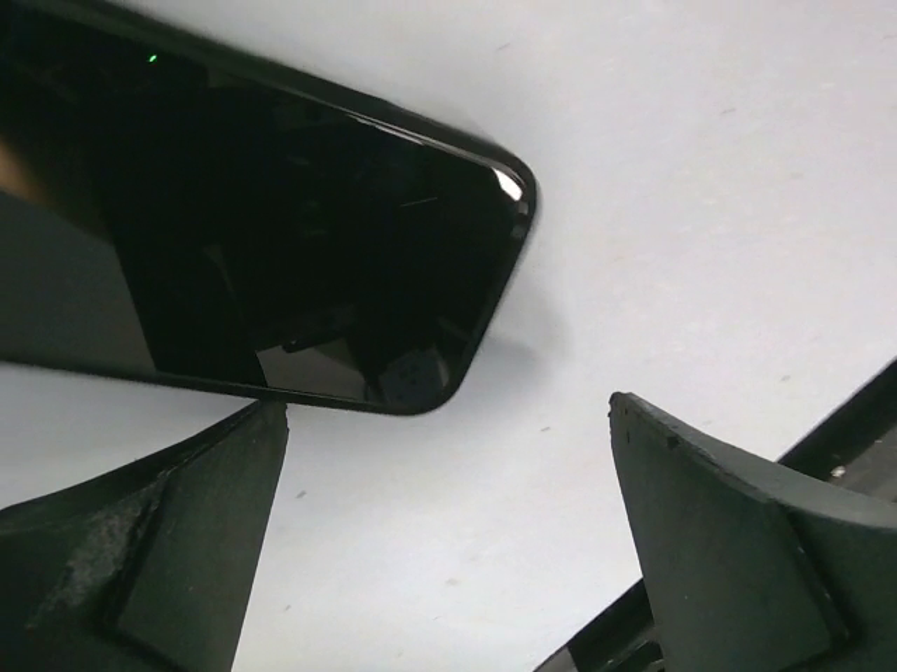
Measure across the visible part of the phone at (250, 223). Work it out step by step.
True span ≈ 7.8 cm
Opposite edges: (225, 392), (274, 64)
Apparent span = √((274 - 225)² + (392 - 64)²) = 332 px
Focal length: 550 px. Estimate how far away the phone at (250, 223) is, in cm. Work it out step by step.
Distance = focal length · true span / apparent span = 550 · 7.8 / 332 = 12.9 cm
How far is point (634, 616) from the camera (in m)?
0.29
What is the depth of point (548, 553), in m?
0.23
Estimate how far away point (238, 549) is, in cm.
11.6
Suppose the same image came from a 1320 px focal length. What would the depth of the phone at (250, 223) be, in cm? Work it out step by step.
Distance = focal length · true span / apparent span = 1320 · 7.8 / 332 = 31.0 cm
